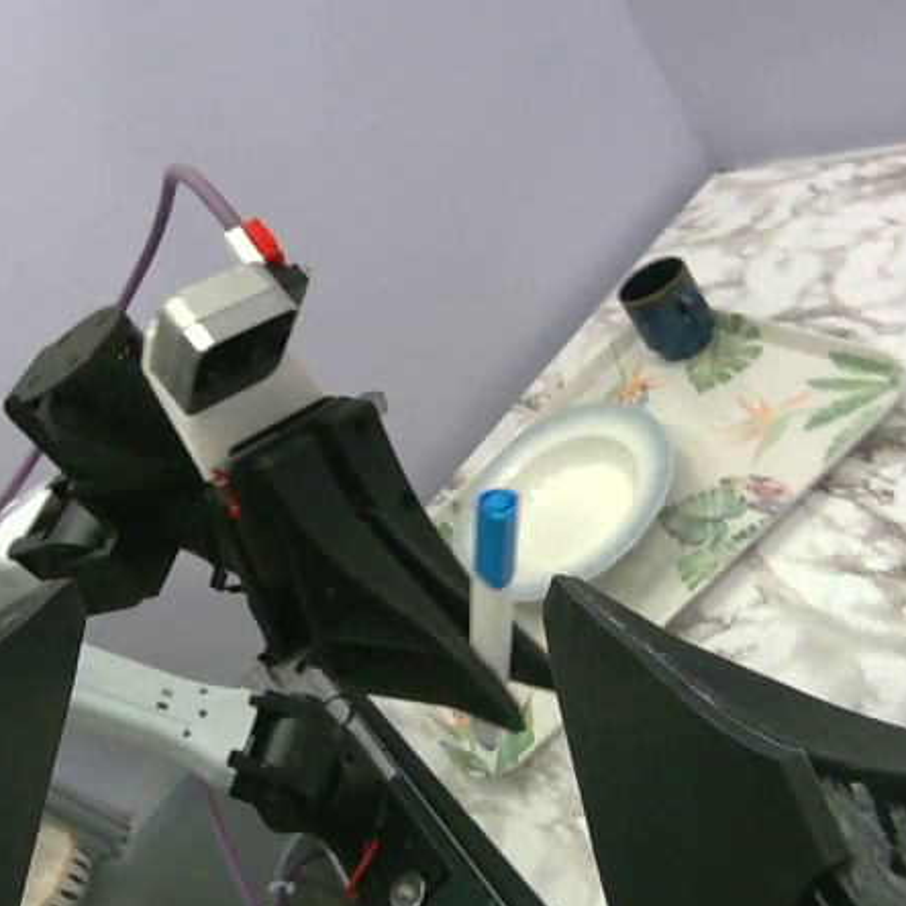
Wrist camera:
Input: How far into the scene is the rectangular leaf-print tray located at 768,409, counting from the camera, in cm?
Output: 64.3 cm
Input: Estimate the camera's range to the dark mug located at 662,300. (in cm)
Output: 70.3 cm
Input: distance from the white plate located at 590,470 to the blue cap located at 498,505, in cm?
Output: 52.9 cm
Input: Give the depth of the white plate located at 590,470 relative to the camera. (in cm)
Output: 71.2 cm
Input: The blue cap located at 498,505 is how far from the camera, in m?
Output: 0.215 m
